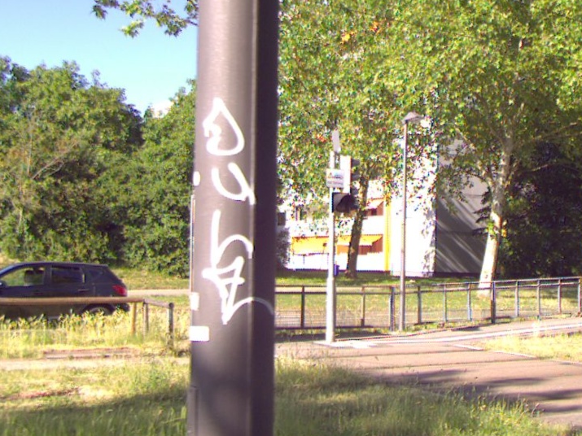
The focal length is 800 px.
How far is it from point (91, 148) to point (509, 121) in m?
21.3

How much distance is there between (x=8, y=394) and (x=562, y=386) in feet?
20.3

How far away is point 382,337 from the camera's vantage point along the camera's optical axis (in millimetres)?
14729

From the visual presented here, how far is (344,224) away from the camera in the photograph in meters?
36.3

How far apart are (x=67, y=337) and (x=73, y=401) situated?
21.0 feet

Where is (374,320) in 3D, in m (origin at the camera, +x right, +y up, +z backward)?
(1.79, -2.09, -16.90)

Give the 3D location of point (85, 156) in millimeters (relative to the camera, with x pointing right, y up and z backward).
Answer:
(-10366, 2968, -41345)

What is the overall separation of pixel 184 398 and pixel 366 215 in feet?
185

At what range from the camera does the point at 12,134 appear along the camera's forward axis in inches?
1485

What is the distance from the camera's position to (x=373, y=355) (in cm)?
1206

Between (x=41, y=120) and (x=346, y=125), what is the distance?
16.6 m

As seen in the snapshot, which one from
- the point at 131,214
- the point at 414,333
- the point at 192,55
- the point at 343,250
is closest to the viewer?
the point at 192,55

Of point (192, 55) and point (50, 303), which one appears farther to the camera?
point (50, 303)

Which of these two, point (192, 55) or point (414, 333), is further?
point (414, 333)

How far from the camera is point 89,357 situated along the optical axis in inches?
476

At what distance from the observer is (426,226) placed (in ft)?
193

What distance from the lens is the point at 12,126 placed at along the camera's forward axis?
135 ft

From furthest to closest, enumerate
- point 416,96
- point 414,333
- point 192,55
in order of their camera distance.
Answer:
point 416,96 → point 414,333 → point 192,55

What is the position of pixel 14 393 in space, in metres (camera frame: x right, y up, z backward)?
(-2.89, -1.77, -8.46)

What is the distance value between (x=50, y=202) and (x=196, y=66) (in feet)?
114

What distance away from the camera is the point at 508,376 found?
10082 millimetres

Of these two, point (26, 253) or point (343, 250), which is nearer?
point (26, 253)

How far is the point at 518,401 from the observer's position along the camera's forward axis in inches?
290
